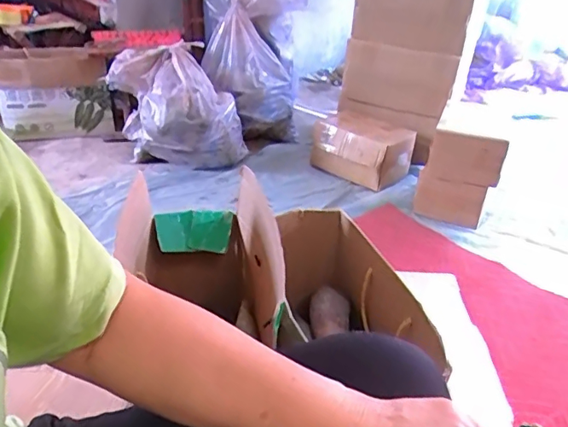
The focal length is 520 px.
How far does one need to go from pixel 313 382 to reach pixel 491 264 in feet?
3.381

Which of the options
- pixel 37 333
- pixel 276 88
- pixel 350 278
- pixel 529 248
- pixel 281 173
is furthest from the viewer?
pixel 276 88

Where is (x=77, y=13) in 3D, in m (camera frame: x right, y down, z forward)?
(-0.862, -0.833, 2.152)

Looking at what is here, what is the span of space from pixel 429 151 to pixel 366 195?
231 millimetres

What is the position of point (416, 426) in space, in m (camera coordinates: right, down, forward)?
(0.076, 0.121, 0.294)

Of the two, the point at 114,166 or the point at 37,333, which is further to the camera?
the point at 114,166

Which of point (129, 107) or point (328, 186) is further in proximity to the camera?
point (129, 107)

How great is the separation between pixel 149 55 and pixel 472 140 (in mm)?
996

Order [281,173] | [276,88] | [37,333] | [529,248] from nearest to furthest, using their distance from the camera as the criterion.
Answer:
[37,333] → [529,248] → [281,173] → [276,88]

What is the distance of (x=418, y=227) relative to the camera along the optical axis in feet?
4.698

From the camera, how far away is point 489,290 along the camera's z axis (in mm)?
1141

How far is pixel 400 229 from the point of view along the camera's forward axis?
1470 mm

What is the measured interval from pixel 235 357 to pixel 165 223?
52.5cm

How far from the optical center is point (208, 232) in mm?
852

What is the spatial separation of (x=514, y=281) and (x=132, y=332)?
1049 mm

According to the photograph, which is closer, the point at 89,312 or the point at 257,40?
the point at 89,312

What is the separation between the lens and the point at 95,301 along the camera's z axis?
0.342 metres

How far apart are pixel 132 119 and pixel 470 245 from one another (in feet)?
3.601

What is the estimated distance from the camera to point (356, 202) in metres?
1.577

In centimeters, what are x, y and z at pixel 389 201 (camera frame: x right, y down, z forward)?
(31.0, -3.4, 152.1)

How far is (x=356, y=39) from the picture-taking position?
161.0cm

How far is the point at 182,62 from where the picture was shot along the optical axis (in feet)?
5.092

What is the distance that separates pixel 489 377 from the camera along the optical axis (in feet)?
3.050
